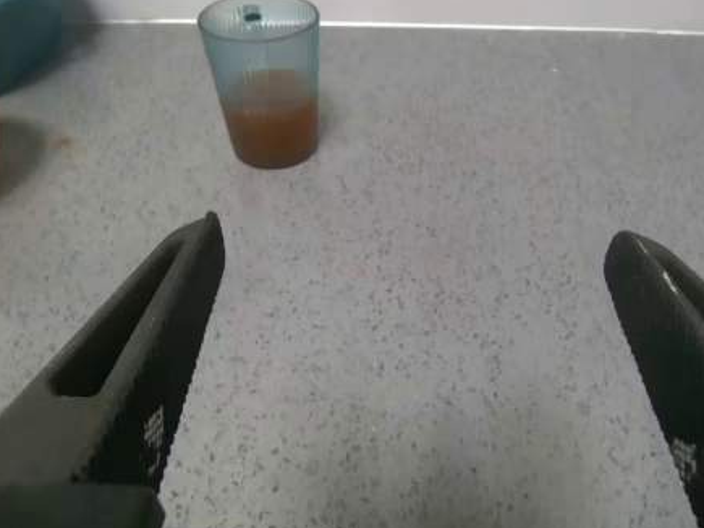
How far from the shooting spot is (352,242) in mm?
343

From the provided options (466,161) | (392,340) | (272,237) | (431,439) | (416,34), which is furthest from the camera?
(416,34)

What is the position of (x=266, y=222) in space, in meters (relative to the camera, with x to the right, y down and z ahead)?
(-0.058, -0.028, 0.358)

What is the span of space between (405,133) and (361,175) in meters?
0.067

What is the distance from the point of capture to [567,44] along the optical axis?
0.547 meters

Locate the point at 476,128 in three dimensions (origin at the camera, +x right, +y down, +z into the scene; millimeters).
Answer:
(104, -112, 433)

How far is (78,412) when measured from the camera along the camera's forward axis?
0.076 metres

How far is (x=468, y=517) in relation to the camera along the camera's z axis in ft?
0.773

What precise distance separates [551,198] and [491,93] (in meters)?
0.154

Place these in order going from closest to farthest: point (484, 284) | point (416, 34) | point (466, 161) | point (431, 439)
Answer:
1. point (431, 439)
2. point (484, 284)
3. point (466, 161)
4. point (416, 34)

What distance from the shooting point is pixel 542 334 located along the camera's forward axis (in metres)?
0.290

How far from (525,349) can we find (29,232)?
1.066 ft

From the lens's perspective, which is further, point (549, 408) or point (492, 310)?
point (492, 310)

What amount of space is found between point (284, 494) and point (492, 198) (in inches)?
9.35

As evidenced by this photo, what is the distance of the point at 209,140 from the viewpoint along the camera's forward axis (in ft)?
1.407

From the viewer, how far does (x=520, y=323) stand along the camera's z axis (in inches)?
11.64

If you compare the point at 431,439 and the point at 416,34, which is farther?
the point at 416,34

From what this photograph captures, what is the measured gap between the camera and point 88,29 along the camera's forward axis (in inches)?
23.37

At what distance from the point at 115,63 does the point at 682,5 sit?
1.932ft

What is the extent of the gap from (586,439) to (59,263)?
1.056ft

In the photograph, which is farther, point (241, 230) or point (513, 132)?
point (513, 132)

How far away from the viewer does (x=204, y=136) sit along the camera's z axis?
43.3 centimetres

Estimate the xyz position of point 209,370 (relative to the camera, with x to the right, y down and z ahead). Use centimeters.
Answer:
(-7.6, 5.6, 28.2)
